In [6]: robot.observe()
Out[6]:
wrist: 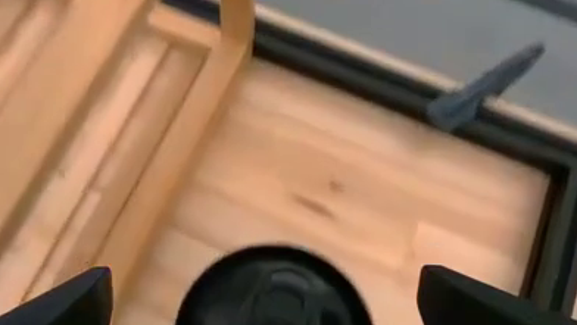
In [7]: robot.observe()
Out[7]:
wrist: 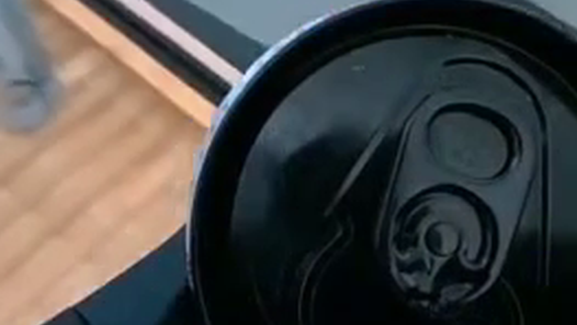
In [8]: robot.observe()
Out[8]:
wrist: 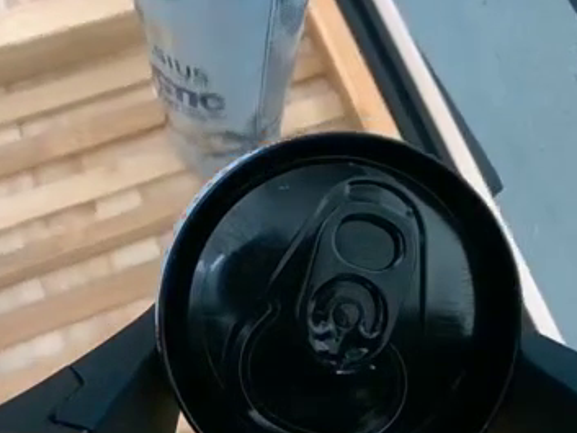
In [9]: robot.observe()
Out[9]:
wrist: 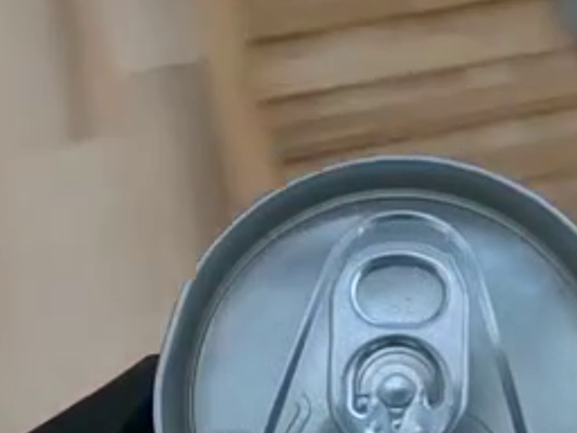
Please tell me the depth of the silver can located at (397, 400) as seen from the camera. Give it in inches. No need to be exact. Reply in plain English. The estimated depth of the silver can located at (397, 400) from the camera is 3 inches.
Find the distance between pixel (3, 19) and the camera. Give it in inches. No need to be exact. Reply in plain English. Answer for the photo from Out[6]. The z-distance from the camera to pixel (3, 19) is 13 inches.
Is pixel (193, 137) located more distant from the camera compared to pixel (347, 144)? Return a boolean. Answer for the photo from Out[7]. True
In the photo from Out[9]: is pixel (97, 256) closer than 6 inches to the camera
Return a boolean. False
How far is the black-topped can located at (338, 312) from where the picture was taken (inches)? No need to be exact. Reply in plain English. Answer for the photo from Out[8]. Seen from the camera, the black-topped can located at (338, 312) lies at a depth of 3 inches.
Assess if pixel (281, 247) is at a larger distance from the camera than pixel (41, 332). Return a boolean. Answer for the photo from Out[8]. False
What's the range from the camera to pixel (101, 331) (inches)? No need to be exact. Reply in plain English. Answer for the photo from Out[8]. The estimated depth of pixel (101, 331) from the camera is 10 inches.
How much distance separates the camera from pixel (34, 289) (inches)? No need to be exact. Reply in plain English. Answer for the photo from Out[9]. The camera is separated from pixel (34, 289) by 11 inches.
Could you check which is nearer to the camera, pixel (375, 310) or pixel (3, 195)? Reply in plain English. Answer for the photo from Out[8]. Looking at pixel (375, 310) and pixel (3, 195), the camera sits closer to pixel (375, 310).
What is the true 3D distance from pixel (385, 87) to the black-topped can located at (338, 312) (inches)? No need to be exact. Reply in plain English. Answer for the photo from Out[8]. The Euclidean distance from pixel (385, 87) to the black-topped can located at (338, 312) measures 9 inches.
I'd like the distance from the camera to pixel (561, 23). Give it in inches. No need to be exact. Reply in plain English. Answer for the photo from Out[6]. Judging by eye, pixel (561, 23) is 57 inches from the camera.
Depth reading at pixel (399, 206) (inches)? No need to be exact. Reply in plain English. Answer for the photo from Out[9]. The z-distance from the camera to pixel (399, 206) is 4 inches.
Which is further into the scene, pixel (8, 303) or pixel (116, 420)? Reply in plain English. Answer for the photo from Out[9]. Between pixel (8, 303) and pixel (116, 420), the object deeper in the scene is pixel (8, 303).
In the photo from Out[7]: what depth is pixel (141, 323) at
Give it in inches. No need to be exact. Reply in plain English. From the lens, pixel (141, 323) is about 3 inches away.
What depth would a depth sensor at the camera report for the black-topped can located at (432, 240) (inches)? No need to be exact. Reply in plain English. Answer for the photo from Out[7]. Judging by eye, the black-topped can located at (432, 240) is 3 inches from the camera.
